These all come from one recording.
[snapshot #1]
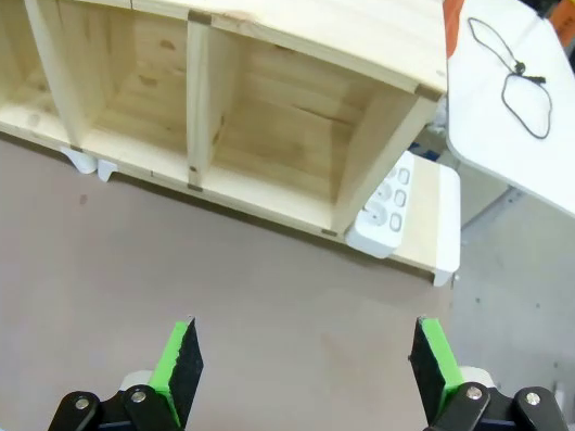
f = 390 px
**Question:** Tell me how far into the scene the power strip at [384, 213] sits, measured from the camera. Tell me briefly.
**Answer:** Its depth is about 52.3 centimeters.

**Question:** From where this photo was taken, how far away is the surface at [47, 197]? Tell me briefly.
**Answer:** It's about 52.4 centimeters away.

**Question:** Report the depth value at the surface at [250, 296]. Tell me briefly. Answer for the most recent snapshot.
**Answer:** 52.4 centimeters.

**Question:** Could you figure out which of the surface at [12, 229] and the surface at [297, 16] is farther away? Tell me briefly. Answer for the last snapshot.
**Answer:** It's the surface at [12, 229].

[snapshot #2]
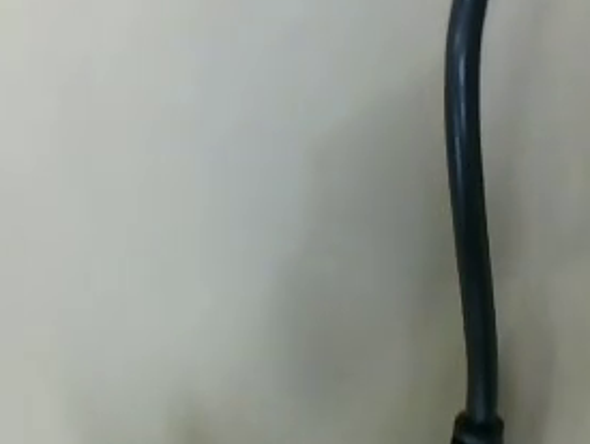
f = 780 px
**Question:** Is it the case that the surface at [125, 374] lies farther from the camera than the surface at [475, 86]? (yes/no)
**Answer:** yes

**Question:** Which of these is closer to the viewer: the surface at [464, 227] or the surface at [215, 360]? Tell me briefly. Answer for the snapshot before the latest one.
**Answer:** The surface at [215, 360] is the nearer one.

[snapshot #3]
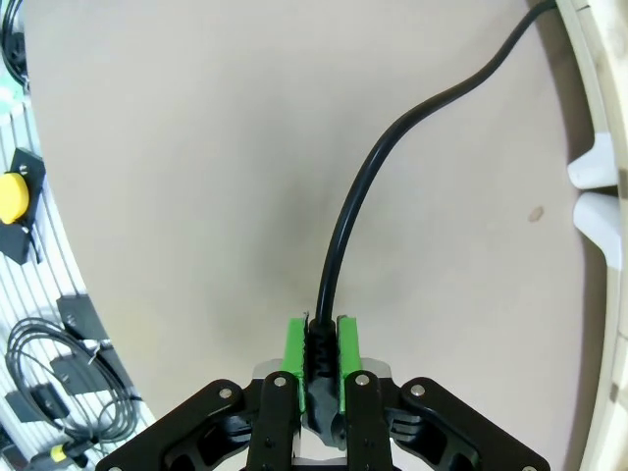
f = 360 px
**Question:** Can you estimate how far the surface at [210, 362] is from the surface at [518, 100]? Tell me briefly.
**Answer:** approx 30.7 centimeters

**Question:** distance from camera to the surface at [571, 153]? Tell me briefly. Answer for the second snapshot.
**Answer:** Somewhere near 16.9 centimeters.

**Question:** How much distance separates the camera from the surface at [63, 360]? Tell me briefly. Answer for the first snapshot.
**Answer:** Estimated at 42.7 centimeters.

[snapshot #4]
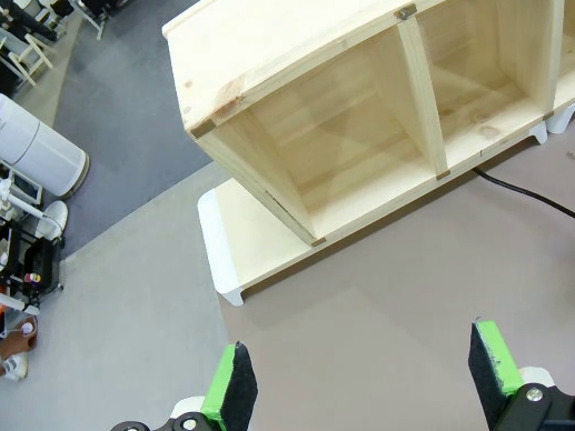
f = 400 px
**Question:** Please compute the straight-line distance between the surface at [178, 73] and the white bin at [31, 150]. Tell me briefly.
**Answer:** Straight line: 228.6 centimeters.

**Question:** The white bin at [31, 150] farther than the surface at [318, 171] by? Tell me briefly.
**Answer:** 152.0 centimeters, approximately.

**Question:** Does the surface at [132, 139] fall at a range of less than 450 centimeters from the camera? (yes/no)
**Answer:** yes

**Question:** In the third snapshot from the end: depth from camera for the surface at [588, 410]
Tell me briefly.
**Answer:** The depth is 17.6 centimeters.

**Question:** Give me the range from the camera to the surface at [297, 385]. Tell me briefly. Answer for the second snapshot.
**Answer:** The camera is 18.4 centimeters from the surface at [297, 385].

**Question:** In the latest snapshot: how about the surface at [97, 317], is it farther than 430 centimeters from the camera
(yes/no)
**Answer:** no

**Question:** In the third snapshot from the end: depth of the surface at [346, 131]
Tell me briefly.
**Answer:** Estimated at 17.6 centimeters.

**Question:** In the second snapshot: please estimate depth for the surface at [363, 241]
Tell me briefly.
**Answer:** 17.8 centimeters, roughly.

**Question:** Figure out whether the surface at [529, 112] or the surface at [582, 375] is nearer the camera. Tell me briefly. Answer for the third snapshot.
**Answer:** The surface at [529, 112], by the look of it.

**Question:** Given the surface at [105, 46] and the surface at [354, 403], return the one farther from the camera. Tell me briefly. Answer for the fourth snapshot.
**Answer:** That's the surface at [105, 46].

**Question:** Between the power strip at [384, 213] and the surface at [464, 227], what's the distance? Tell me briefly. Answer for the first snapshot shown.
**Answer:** Looks like 74.5 centimeters.

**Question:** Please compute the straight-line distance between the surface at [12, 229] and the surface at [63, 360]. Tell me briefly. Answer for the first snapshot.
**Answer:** I'd say 21.5 centimeters.

